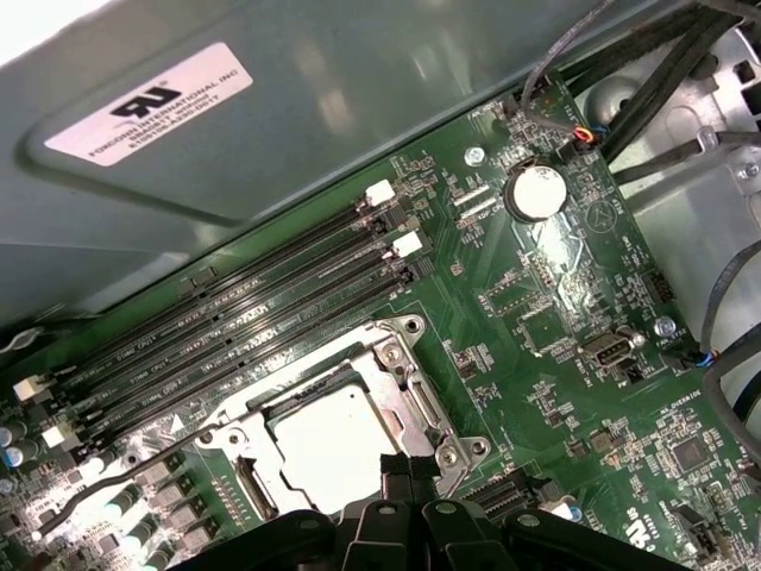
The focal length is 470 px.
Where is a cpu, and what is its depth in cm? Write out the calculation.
Pixel: (327, 444)
Edge pixels: (286, 479), (382, 426)
Size in pixels = √((382 - 286)² + (479 - 426)²) = 110 px
True size ≈ 4.3 cm
Depth = focal length · true size / size in pixels = 470 · 4.3 / 110 = 18.4 cm
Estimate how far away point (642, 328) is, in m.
0.186
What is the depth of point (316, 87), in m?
0.097
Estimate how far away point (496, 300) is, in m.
0.185
